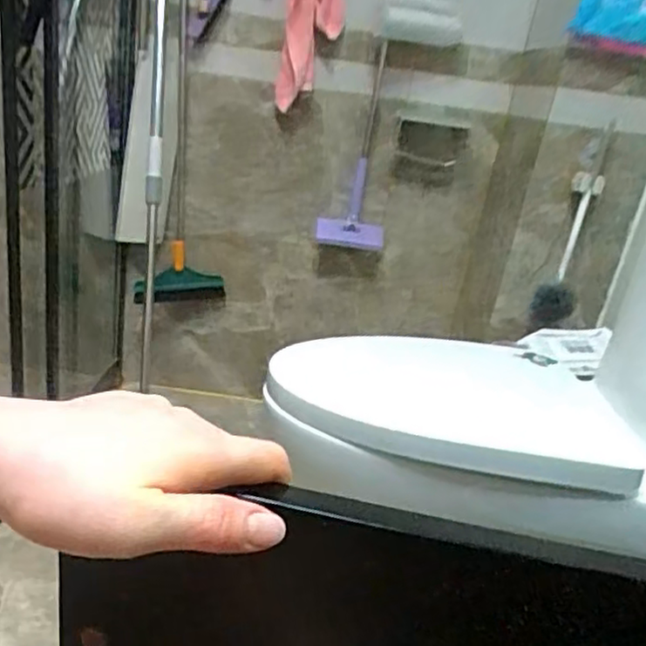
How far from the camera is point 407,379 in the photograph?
1108 mm

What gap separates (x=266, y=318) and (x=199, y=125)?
47.9cm

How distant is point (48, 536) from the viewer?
9.25 inches

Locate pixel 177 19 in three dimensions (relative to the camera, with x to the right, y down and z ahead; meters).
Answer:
(-0.278, -0.559, 1.361)

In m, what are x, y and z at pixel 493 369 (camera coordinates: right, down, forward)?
(0.264, 0.078, 1.124)

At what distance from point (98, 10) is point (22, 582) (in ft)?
3.46

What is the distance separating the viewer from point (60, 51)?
1252 mm

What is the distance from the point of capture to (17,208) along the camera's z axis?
1.73 meters

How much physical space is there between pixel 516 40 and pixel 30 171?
39.19 inches

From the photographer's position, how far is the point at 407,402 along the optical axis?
110.4 centimetres

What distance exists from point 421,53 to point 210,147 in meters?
0.48

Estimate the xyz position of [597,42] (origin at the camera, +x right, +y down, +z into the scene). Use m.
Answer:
(0.435, -0.442, 1.234)

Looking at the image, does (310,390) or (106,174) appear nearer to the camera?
(310,390)

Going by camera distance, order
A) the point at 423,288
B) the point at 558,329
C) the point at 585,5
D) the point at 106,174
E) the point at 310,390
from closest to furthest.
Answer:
the point at 310,390 → the point at 585,5 → the point at 558,329 → the point at 106,174 → the point at 423,288

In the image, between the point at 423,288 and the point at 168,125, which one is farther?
the point at 423,288

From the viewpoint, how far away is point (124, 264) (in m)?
1.75

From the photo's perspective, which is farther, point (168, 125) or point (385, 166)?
point (385, 166)

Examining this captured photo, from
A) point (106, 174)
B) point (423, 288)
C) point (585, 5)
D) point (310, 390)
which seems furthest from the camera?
point (423, 288)

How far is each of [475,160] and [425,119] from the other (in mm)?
144

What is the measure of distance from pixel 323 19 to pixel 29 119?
0.60 metres

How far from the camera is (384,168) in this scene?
5.198ft

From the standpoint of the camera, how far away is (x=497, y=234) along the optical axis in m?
1.64

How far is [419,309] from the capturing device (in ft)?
5.67
